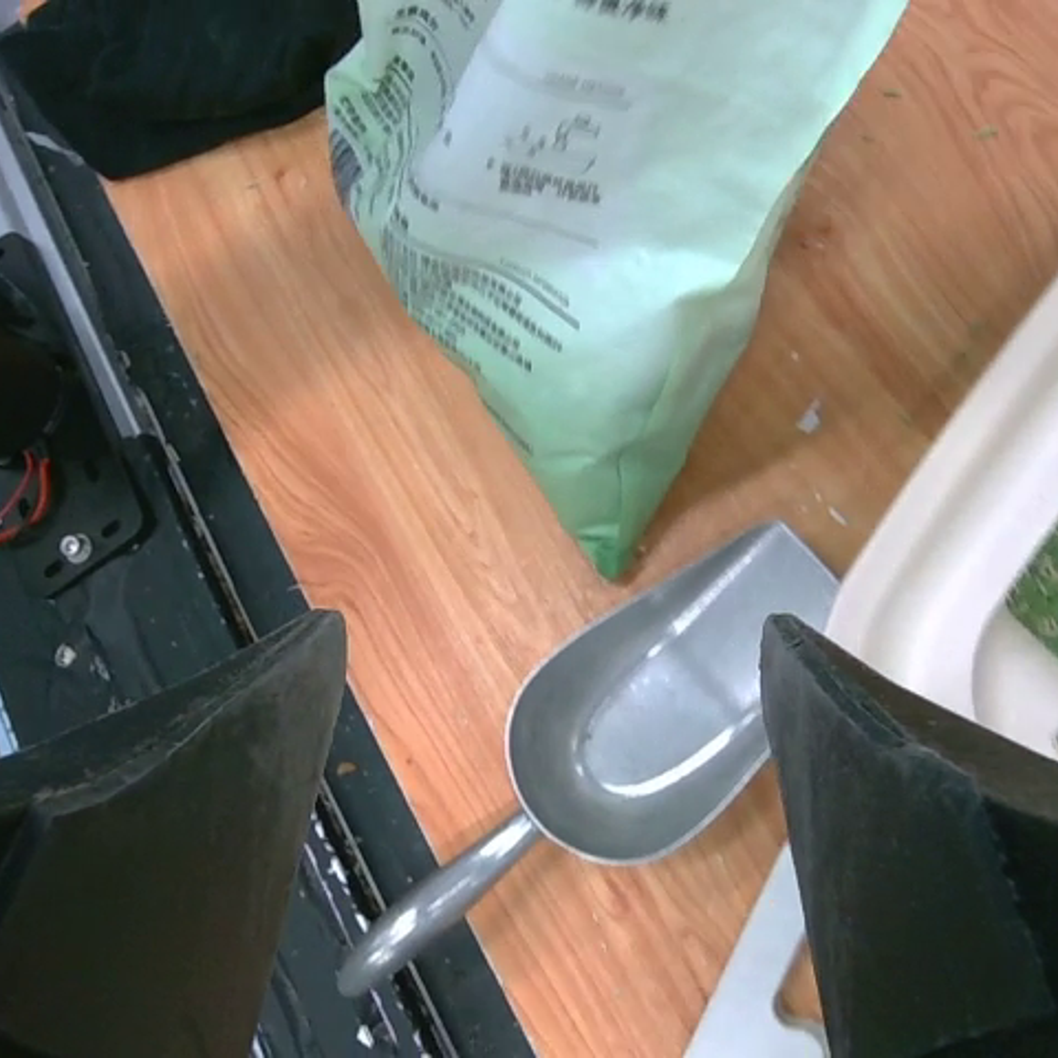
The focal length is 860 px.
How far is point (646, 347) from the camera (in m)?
0.26
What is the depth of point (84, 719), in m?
0.39
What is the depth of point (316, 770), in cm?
13.4
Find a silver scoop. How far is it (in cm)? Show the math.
Pixel: (649, 739)
Edges: (405, 964), (814, 554)
Apparent size = √((814 - 405)² + (964 - 554)²) = 579 px
True size ≈ 20.7 cm
Depth = focal length × true size / apparent size = 860 × 20.7 / 579 = 30.7 cm
